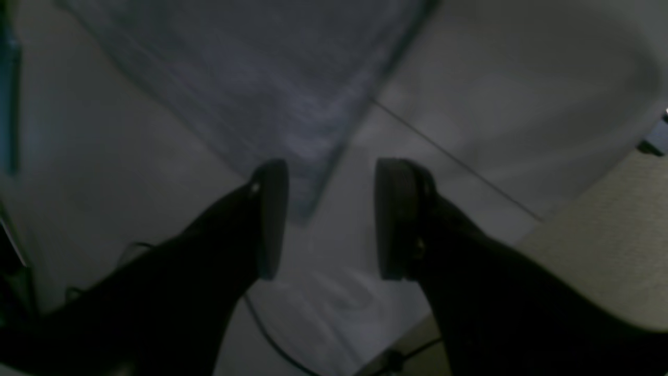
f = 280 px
What is the distance between the camera and pixel column 628, row 315?
[A] 34 cm [B] 7 cm [C] 72 cm [D] 16 cm
[C]

depth of pixel column 615, row 218
[A] 68 cm [B] 214 cm [C] 120 cm [D] 38 cm
[A]

How much distance separates the camera from pixel column 637, row 209?
[A] 65 cm [B] 31 cm
[A]

In this picture, how far from the camera is pixel column 606, row 271?
[A] 72 cm [B] 117 cm
[A]

Estimate the distance between the camera and pixel column 595, row 288.
[A] 41 cm [B] 74 cm [C] 12 cm [D] 22 cm
[B]

camera to pixel column 615, row 179 distance pls
[A] 132 cm [B] 66 cm [C] 16 cm [D] 33 cm
[B]

Tell me the distance from the viewpoint to pixel column 615, row 177.
[A] 66 cm [B] 16 cm [C] 41 cm [D] 25 cm
[A]

